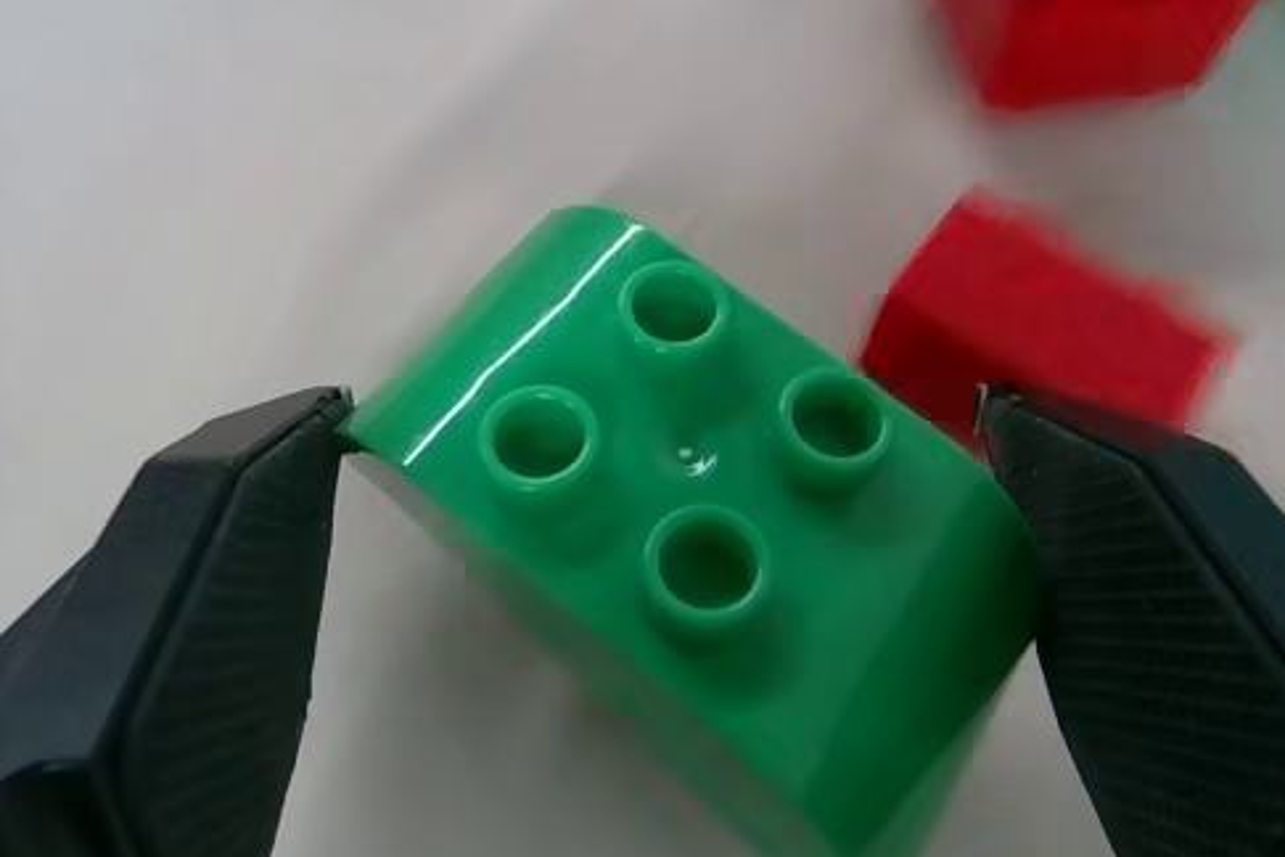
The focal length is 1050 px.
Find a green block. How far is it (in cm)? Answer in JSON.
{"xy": [773, 567], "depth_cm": 8.2}
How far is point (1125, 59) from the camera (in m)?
0.14
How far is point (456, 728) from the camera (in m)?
0.10
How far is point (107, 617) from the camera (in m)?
0.06
